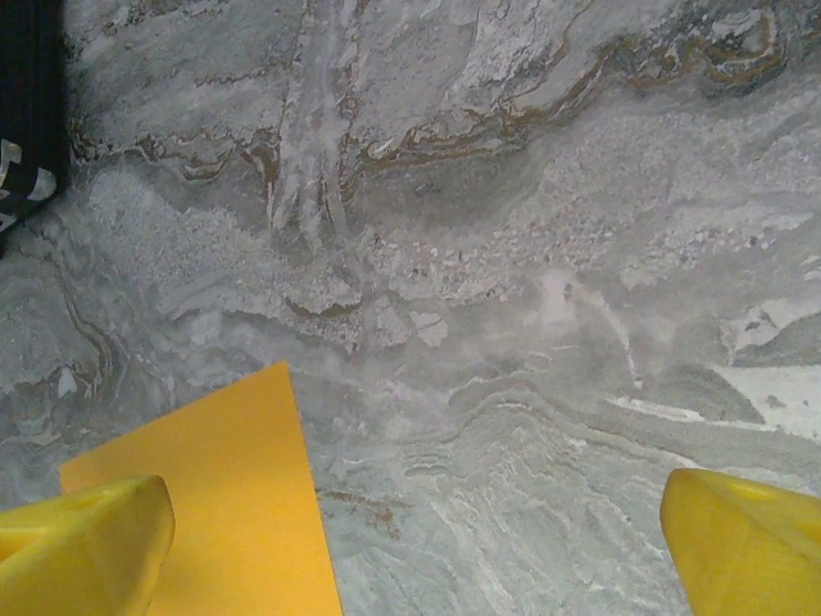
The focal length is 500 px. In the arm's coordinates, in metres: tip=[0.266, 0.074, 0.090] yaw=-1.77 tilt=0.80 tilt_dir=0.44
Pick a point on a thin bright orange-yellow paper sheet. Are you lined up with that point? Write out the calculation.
Thin bright orange-yellow paper sheet: at (249, 555)
Going straight down, the gripper lands at: (543, 454)
Offset right in the picture ≈ -0.130 m
Offset up in the picture ≈ -0.048 m
Picture right, in the arm's axes = (cos(yaw), sin(yaw)) = (cos(-1.77), sin(-1.77)) = (-0.198, -0.980)
Picture up, in the arm's axes = (-sin(yaw), cos(yaw)) = (0.980, -0.198)
Move = offset right × picture right + offset up × picture up = -0.130 × (-0.198, -0.980) + (-0.048) × (0.980, -0.198) = (-0.021, 0.137) m
Target = tip + move = (0.266, 0.074) + (-0.021, 0.137) = (0.245, 0.211) m
Length of the move = √((-0.021)² + 0.137²) = 0.139 m
Lined up (within 0.02 m)? 0.139 ≥ 0.02, so no
